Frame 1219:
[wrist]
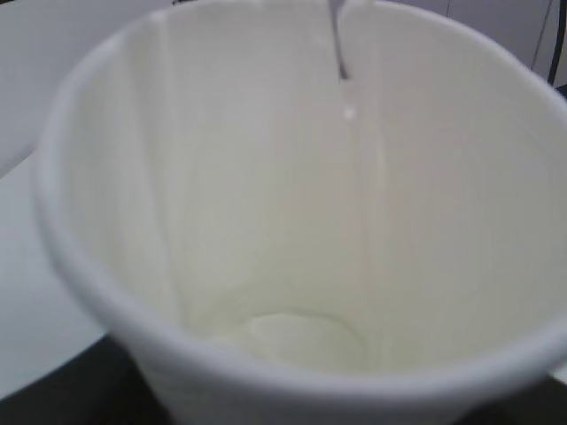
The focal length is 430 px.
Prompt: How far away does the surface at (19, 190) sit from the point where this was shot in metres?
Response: 0.517

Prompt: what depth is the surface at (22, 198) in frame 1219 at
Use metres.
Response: 0.503

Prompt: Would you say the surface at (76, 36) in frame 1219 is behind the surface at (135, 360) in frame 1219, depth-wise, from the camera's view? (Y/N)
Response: Y

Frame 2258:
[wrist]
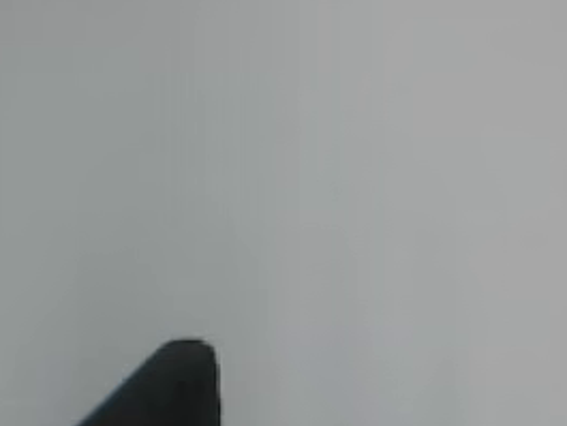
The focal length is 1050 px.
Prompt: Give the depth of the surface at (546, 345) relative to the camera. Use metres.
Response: 0.385

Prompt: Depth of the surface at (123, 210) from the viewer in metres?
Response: 0.434

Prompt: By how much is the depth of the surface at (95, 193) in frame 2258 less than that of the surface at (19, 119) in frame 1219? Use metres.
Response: 0.133

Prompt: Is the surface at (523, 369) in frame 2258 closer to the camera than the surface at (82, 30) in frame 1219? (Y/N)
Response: Y

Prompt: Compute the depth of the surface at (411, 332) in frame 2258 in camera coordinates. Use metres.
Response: 0.392

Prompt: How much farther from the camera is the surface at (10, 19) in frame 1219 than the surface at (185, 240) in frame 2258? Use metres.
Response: 0.097

